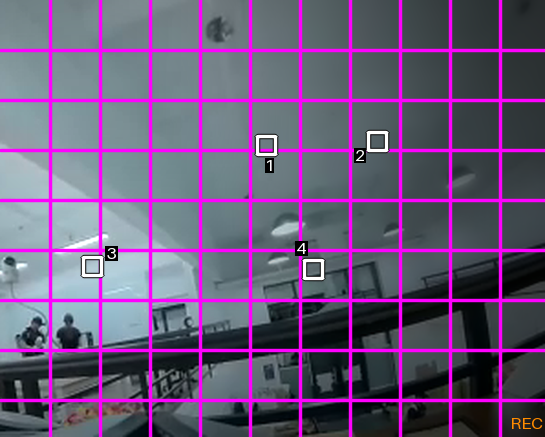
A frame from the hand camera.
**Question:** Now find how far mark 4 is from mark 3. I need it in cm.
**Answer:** 511 cm.

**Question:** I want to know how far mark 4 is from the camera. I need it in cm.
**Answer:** 686 cm.

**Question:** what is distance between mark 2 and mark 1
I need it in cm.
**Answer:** 204 cm.

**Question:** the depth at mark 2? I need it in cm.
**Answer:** 506 cm.

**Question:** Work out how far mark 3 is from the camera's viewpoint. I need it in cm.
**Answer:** 494 cm.

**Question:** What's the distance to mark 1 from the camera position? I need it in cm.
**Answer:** 428 cm.

